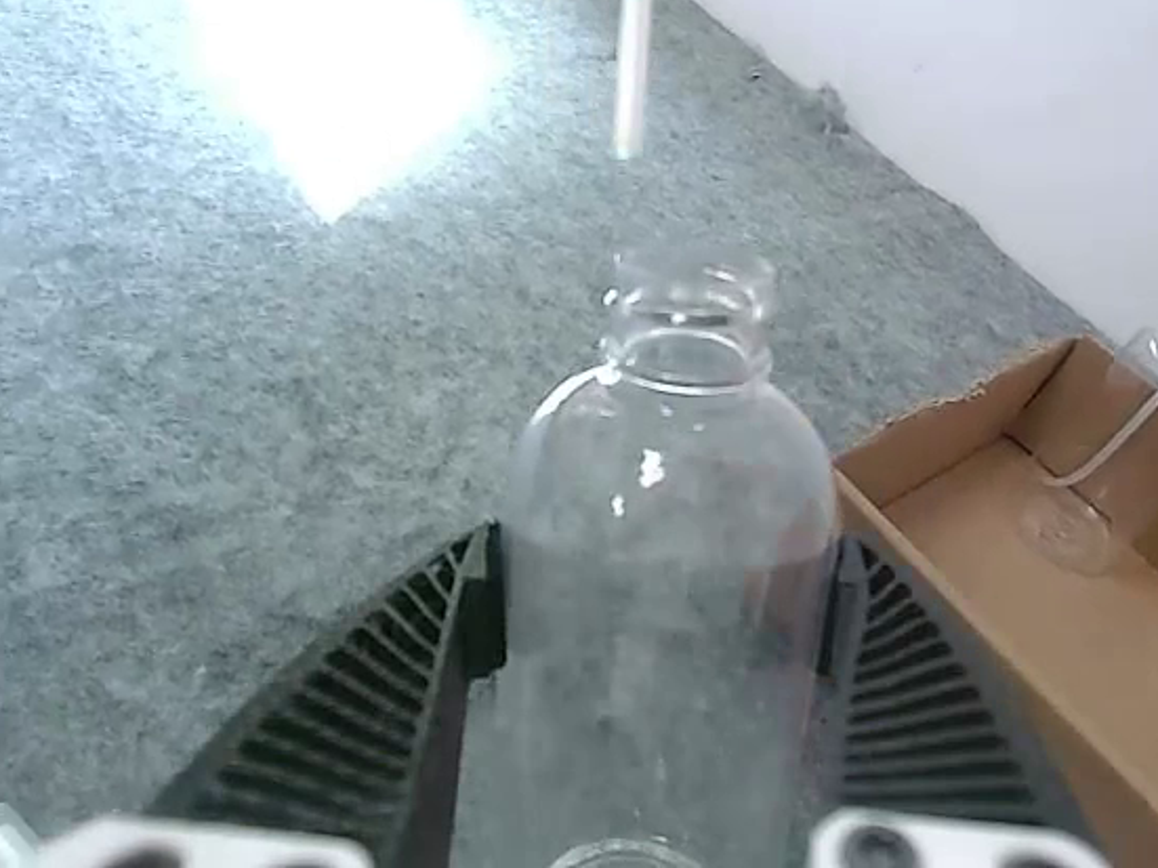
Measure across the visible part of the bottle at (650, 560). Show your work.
Real size ≈ 4.1 cm
Endpoints: (505, 555), (829, 567)
Size in pixels = √((829 - 505)² + (567 - 555)²) = 324 px
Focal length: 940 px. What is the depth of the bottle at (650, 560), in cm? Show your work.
Depth = focal length × real size / size in pixels = 940 × 4.1 / 324 = 11.9 cm
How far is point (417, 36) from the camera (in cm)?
41.4
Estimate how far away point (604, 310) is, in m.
0.33
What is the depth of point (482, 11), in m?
0.45
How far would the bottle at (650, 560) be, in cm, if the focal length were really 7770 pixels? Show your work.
Depth = focal length × real size / size in pixels = 7770 × 4.1 / 324 = 98.3 cm
